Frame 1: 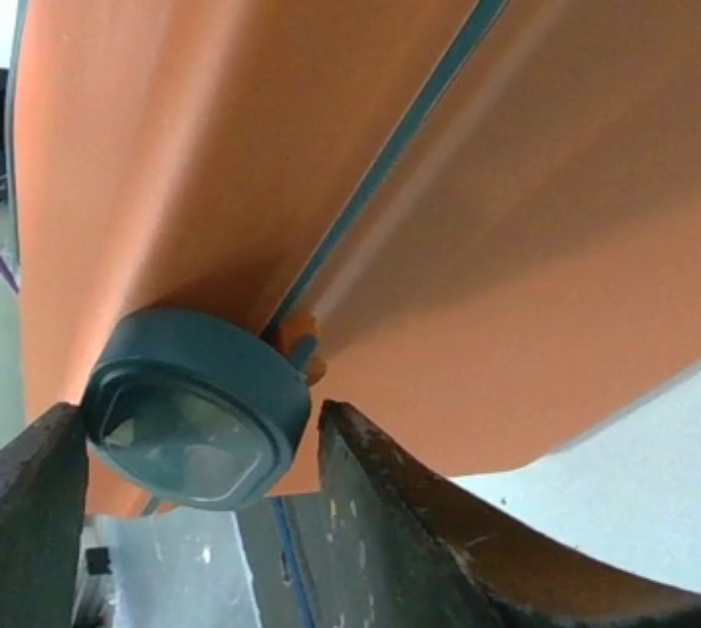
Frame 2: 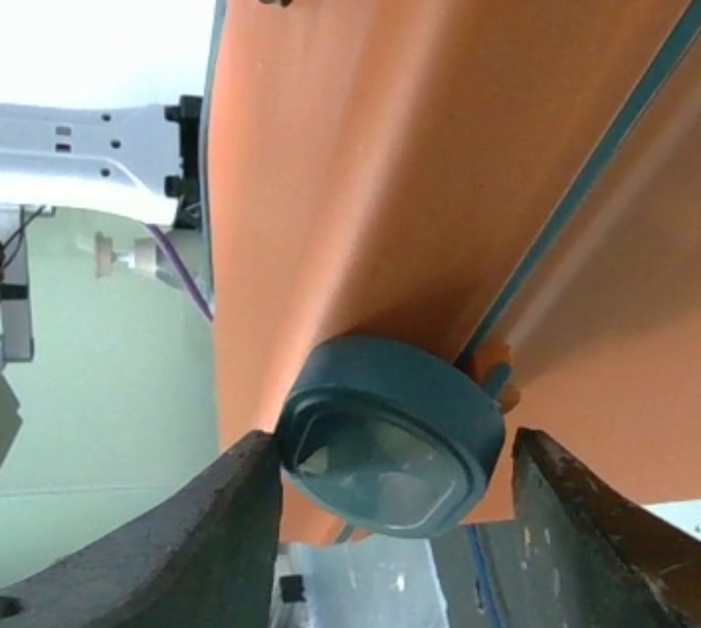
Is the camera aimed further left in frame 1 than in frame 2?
no
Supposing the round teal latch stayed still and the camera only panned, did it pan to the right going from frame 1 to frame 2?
no
